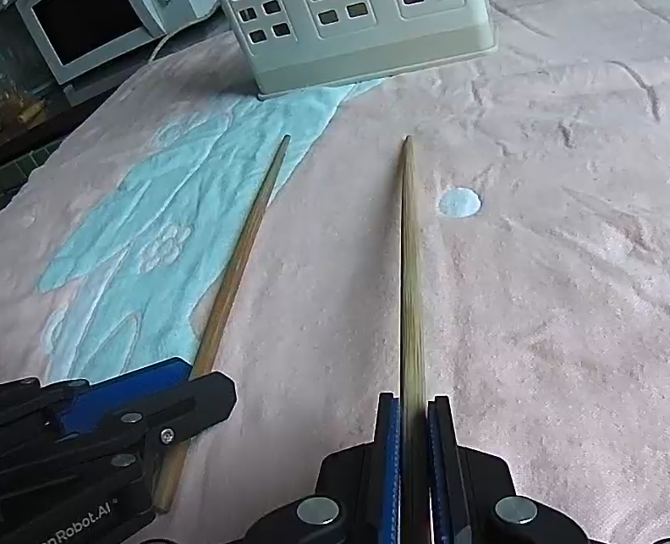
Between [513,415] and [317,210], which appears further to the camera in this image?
[317,210]

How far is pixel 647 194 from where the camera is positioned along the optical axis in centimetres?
19.0

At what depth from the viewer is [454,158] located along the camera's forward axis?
0.26m

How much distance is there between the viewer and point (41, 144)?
93.9cm

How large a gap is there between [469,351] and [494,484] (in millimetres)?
90

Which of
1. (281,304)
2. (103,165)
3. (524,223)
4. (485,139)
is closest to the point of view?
(524,223)

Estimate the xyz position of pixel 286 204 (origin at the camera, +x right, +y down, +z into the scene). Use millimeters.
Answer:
(-27, -36, 280)

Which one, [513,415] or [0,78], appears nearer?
[513,415]

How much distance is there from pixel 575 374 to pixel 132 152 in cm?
41.3

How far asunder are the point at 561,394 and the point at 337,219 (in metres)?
0.14

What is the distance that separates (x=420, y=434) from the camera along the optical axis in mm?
119

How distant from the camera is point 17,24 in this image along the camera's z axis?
1034 millimetres

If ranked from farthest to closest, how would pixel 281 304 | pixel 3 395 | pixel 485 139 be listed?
pixel 485 139, pixel 281 304, pixel 3 395

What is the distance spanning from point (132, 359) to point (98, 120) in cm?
46.6

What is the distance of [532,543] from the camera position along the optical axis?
66mm

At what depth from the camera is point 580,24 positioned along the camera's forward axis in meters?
0.33

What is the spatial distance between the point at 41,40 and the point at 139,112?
716mm

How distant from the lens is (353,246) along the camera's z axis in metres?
0.23

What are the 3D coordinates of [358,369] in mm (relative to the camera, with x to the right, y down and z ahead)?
(8, 35, 186)

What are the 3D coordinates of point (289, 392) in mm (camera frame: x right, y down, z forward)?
(-17, 44, 189)

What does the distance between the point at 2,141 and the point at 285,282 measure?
3.610 ft

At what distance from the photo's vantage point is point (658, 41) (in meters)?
0.28

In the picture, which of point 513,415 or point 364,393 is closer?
point 513,415
